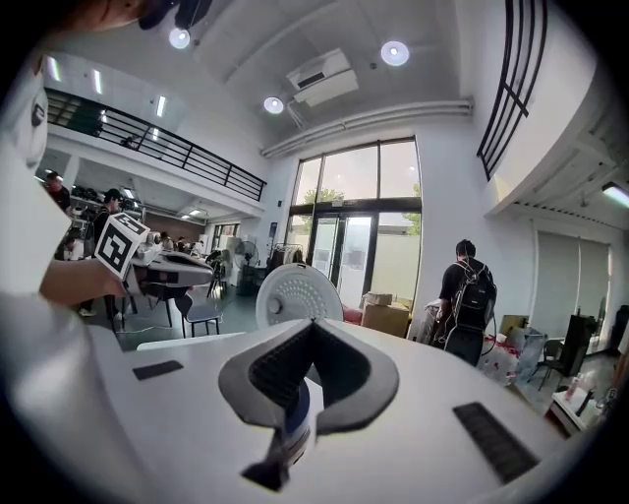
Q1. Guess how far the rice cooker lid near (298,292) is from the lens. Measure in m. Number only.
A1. 0.375

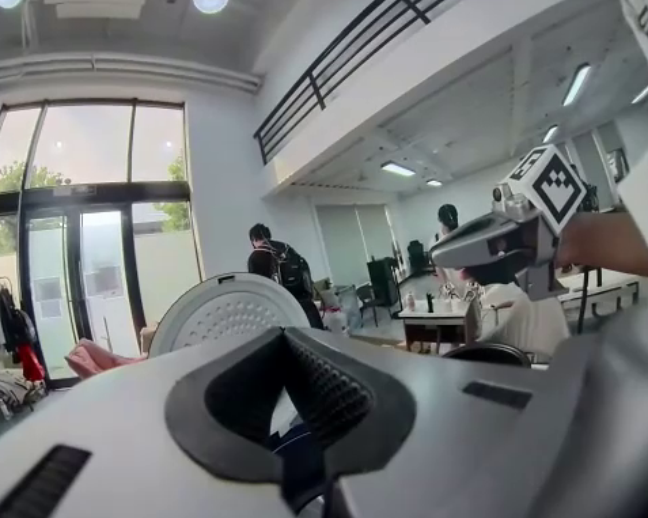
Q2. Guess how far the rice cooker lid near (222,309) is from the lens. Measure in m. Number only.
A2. 0.275

